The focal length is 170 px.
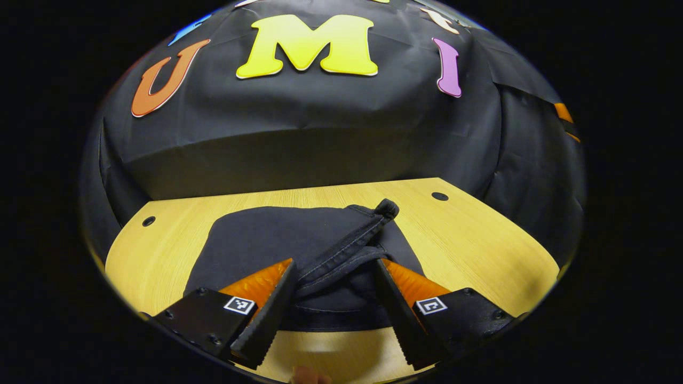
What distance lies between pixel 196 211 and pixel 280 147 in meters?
0.279

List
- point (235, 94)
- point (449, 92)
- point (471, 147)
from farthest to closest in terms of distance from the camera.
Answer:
1. point (471, 147)
2. point (449, 92)
3. point (235, 94)

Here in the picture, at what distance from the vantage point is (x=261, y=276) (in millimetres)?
101

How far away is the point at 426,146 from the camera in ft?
1.528

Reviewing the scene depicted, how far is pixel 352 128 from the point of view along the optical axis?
38.7 cm

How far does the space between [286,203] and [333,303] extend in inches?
11.50

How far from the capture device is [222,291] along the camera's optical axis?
0.232ft

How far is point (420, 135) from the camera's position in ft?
1.442

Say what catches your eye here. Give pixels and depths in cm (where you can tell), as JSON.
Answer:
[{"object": "folded jeans", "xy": [299, 245]}, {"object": "table", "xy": [480, 245], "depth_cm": 24.5}]

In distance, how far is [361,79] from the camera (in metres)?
0.323

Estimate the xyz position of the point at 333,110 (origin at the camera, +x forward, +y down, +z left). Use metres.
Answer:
(0.351, -0.224, 0.015)

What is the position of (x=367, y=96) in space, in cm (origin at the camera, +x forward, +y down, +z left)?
(35.1, -27.6, -6.8)

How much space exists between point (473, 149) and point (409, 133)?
0.362 meters

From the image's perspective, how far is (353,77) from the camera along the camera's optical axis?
0.317 metres

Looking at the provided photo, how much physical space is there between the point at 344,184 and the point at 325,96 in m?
0.275

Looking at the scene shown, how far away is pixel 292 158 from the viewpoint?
39.2 cm

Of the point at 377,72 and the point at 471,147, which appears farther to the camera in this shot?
the point at 471,147

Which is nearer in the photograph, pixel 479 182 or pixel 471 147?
pixel 471 147
